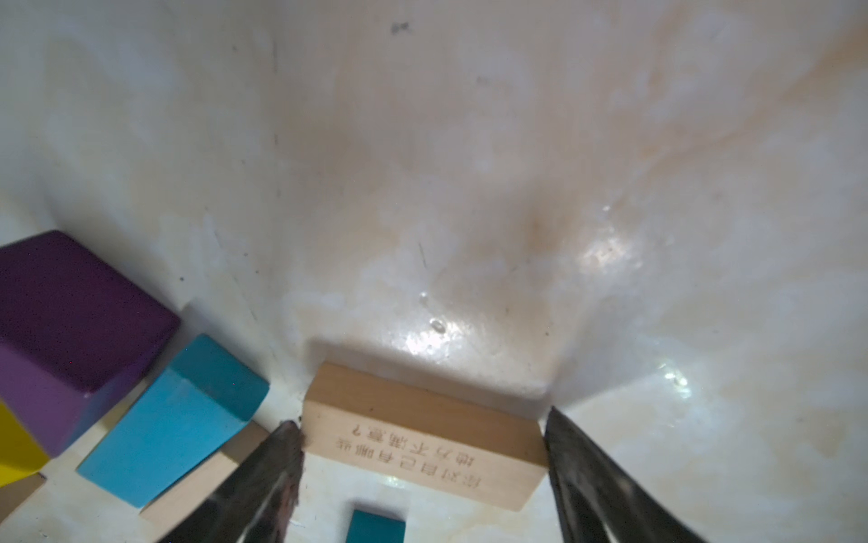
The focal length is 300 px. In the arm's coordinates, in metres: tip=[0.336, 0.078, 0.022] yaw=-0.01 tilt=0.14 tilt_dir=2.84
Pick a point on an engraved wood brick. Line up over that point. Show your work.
Engraved wood brick: at (422, 446)
Spot straight below the gripper: (426, 436)
Error right in the picture ≈ 0.000 m
Error up in the picture ≈ 0.002 m
Picture right, in the arm's axes = (cos(yaw), sin(yaw)) = (cos(-0.01), sin(-0.01)) = (1.000, -0.010)
Picture up, in the arm's axes = (-sin(yaw), cos(yaw)) = (0.010, 1.000)
Move = error right × picture right + error up × picture up = 0.000 × (1.000, -0.010) + 0.002 × (0.010, 1.000) = (0.000, 0.002) m
Goal = tip + move = (0.336, 0.078) + (0.000, 0.002) = (0.336, 0.080) m
Length of the move = √(0.000² + 0.002²) = 0.002 m
Lined up before the move (within 0.02 m)? 0.002 < 0.02, so yes
